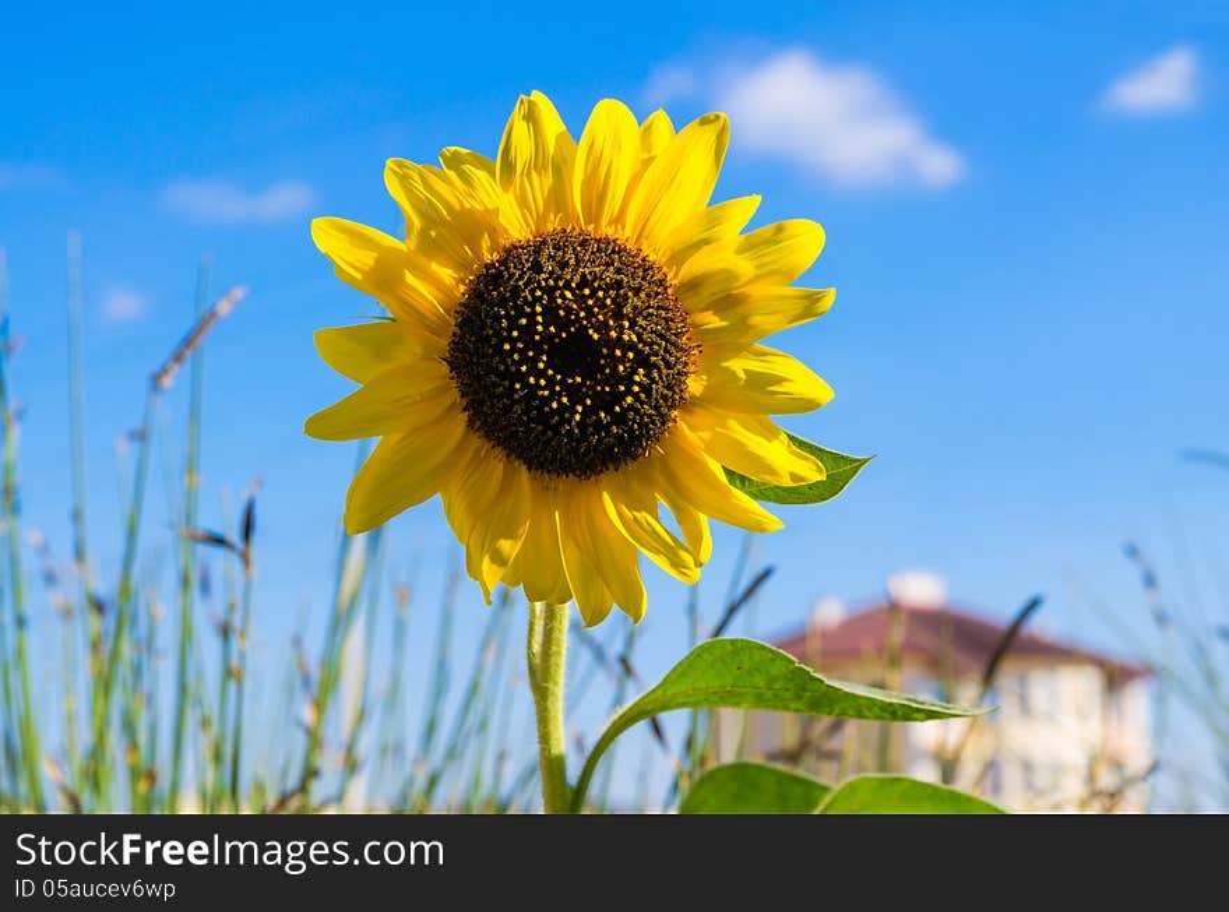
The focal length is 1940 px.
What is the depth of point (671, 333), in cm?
69.2
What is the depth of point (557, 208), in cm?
69.5
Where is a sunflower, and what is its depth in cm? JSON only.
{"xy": [574, 352], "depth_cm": 69.0}
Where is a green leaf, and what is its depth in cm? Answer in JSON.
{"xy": [757, 692], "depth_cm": 65.7}
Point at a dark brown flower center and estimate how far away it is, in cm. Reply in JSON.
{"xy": [571, 354], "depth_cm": 69.0}
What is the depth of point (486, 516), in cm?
68.9
